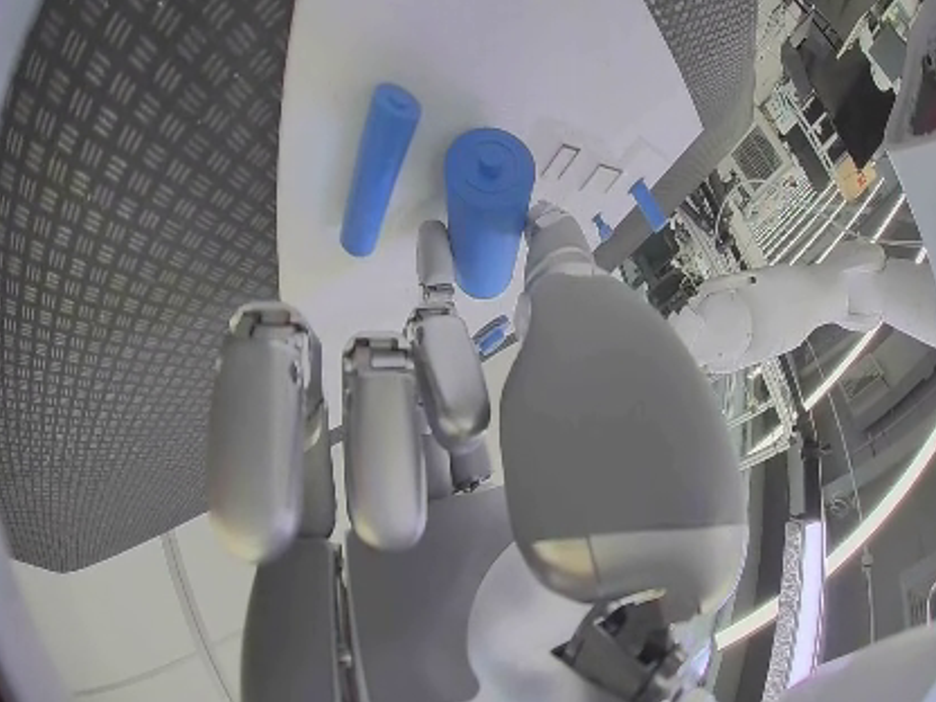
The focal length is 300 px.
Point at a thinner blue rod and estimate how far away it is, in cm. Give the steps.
Position in the image: (381, 169)
Opposite edges: (347, 251), (401, 89)
Size in the image = sqrt((401 - 347)**2 + (251 - 89)**2) = 171 px
Actual size ~ 4.8 cm
Depth = focal length * actual size / size in the image = 300 * 4.8 / 171 = 8.4 cm
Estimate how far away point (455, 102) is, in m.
0.095
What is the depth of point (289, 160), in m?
0.072
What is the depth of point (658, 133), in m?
0.217
